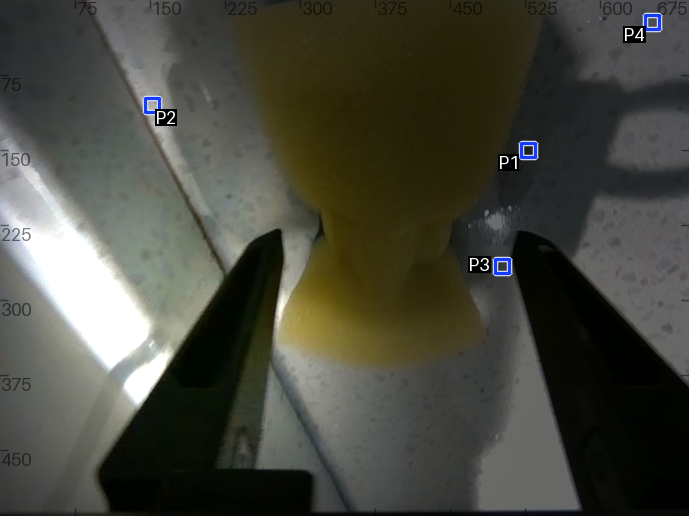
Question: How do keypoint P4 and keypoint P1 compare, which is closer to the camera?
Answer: keypoint P4

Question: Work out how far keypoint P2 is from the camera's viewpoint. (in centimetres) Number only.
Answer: 12.4

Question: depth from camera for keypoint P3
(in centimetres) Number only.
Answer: 14.2

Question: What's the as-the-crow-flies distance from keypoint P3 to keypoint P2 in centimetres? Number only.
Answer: 10.9

